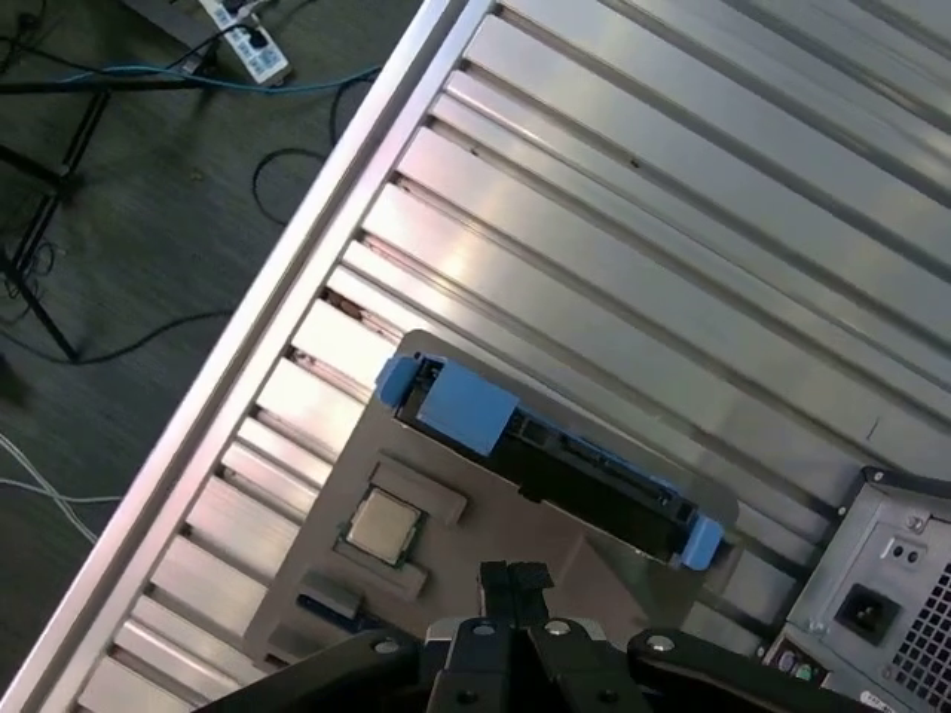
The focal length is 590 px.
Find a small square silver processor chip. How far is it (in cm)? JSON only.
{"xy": [384, 520], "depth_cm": 32.4}
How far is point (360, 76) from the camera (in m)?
1.20
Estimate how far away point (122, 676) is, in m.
0.34
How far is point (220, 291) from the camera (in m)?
1.18
